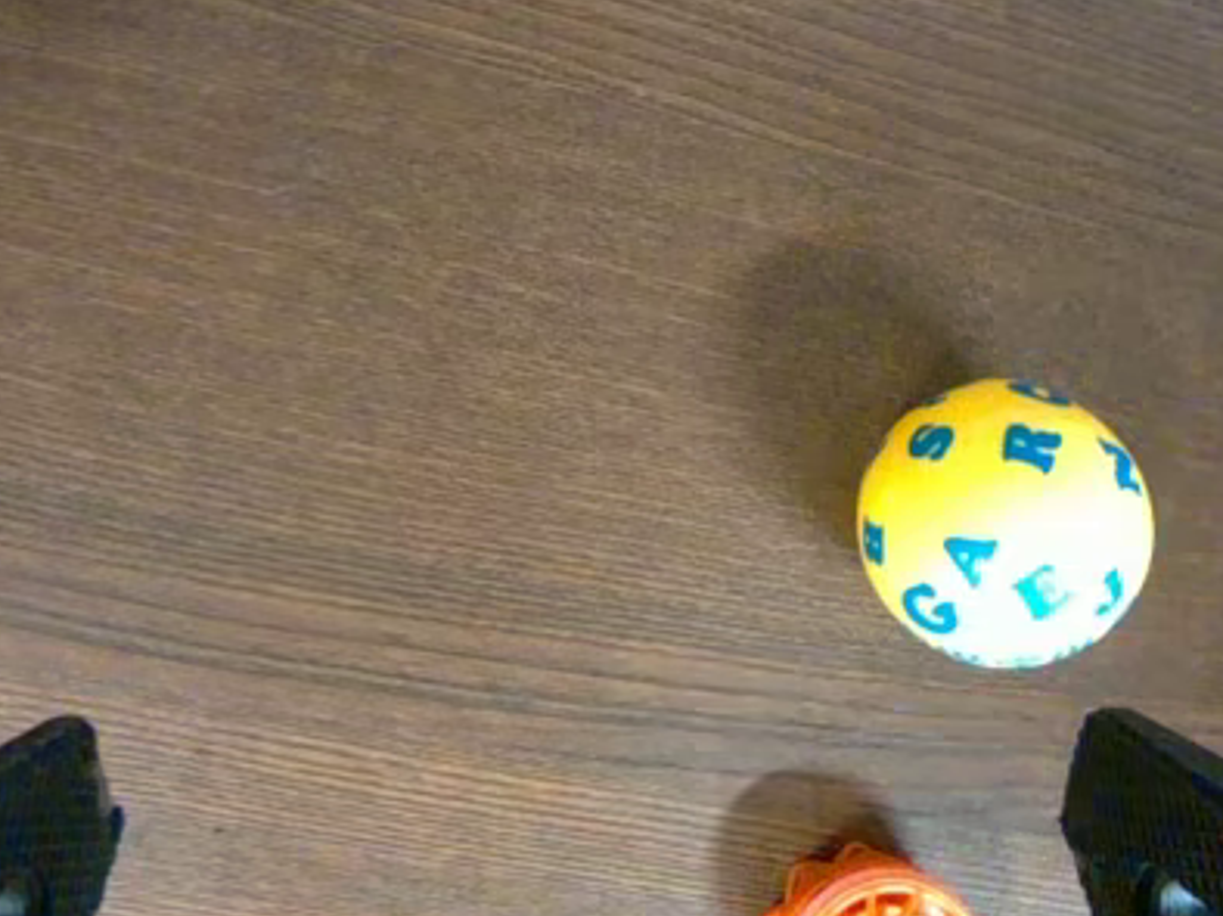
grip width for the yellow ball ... 62 mm
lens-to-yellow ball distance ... 211 mm
